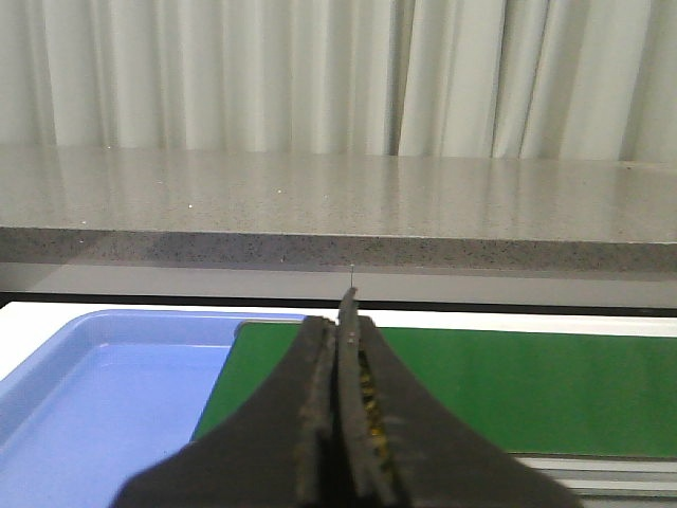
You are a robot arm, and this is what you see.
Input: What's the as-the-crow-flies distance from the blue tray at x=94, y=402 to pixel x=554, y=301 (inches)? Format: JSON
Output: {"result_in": 20.3}
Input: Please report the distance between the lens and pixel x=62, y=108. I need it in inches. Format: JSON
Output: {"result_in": 44.3}
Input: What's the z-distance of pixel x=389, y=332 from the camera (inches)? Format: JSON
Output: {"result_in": 17.1}
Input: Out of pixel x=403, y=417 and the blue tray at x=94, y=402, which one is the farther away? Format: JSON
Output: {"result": "blue tray at x=94, y=402"}
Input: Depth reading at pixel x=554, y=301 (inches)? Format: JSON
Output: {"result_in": 25.3}
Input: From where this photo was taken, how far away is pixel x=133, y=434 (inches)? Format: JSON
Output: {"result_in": 16.0}
